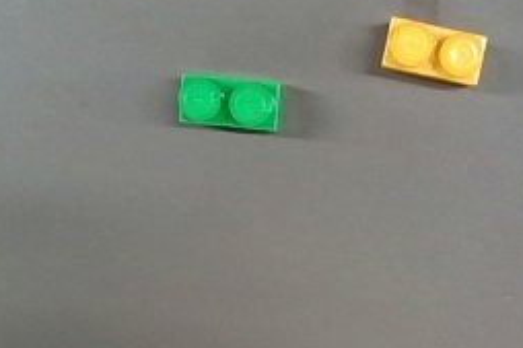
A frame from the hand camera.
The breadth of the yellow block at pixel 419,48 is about 0.032 m.
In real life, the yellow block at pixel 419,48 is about 0.062 m long.
